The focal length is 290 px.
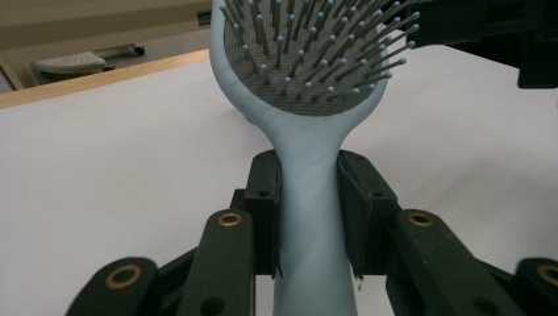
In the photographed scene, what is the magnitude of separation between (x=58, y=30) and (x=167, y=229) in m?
1.32

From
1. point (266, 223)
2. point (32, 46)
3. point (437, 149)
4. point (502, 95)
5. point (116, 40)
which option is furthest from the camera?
point (116, 40)

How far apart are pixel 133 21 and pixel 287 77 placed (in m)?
1.45

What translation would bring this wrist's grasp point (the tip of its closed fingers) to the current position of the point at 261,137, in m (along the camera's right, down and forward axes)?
(-0.028, -0.028, 0.180)

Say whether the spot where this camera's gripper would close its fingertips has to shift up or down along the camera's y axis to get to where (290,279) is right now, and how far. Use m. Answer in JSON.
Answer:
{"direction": "down", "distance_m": 0.027}

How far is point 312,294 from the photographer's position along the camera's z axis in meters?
0.08

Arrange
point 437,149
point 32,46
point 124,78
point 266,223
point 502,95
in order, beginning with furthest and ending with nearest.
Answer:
point 32,46 > point 124,78 > point 502,95 > point 437,149 > point 266,223

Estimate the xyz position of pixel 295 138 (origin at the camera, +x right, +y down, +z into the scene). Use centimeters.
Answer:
(0.5, -0.6, 8.7)

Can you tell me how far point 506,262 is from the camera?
0.19m

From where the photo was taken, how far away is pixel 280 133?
88 mm

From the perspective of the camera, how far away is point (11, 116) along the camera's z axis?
311 millimetres

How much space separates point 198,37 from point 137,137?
200.8 centimetres

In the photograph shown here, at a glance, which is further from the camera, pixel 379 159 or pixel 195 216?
pixel 379 159

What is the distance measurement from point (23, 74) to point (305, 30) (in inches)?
60.79

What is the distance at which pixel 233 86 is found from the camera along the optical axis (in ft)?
0.29

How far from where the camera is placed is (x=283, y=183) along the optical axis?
0.283 ft

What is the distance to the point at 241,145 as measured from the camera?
0.28 m

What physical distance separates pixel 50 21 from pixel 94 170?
3.976 feet

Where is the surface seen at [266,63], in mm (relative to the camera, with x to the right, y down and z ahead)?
(-4, -28, 86)

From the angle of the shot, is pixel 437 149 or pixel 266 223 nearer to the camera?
pixel 266 223

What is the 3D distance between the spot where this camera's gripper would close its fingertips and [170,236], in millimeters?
134

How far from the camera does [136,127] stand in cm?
30.4

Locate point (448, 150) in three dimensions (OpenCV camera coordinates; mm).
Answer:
(169, -7, 285)

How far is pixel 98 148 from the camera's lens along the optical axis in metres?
0.28

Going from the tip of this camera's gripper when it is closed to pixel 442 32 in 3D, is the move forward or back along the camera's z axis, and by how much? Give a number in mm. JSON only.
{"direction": "forward", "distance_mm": 41}

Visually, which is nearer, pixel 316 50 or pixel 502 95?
pixel 316 50

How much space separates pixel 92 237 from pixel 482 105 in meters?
0.43
